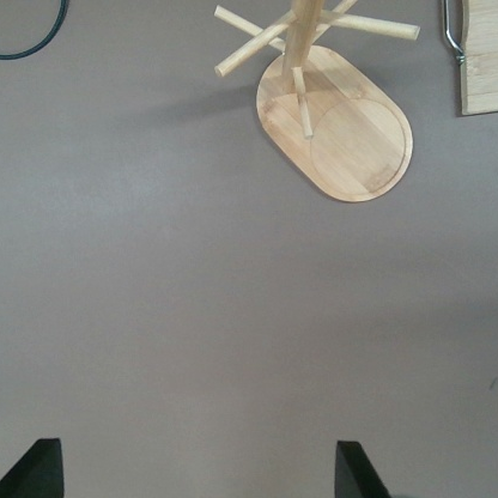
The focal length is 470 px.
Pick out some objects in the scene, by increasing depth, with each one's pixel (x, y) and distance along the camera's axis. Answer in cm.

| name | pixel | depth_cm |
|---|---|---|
| wooden mug tree | [331, 120] | 58.6 |
| wooden tray | [360, 146] | 58.9 |

